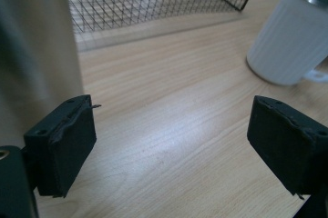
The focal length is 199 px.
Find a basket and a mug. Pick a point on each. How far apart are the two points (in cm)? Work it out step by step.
Basket: at (149, 14), depth: about 32.4 cm
Mug: at (301, 43), depth: about 21.9 cm
Gap in the image plane: about 19.5 cm
Depth gap = 32.4 - 21.9 = 10.5 cm
Total distance = sqrt(gap in the image plane^2 + depth gap^2) = sqrt(19.5^2 + 10.5^2) = 22.1 cm
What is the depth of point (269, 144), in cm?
8.7
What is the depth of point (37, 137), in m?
0.064
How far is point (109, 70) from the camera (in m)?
0.228
